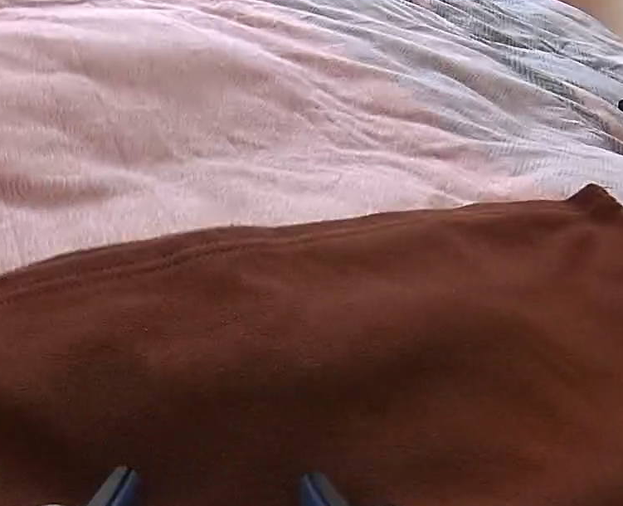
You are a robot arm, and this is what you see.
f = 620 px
camera to the point at (542,88) distance pls
Measure in inches. Digits only.
24.2
What's the length of the vector from the bed at pixel (92,83) to the point at (571,64), in inches? Digits only.
24.7
Of the two, the point at (367,337) and the bed at pixel (92,83), which is closest to the camera?
point at (367,337)
Along the viewing direction, how far away is the point at (84,255), in inches? Digits only.
8.0
Checking: how far is the point at (387,430) from my camera right now, in inches? Digits only.
7.1
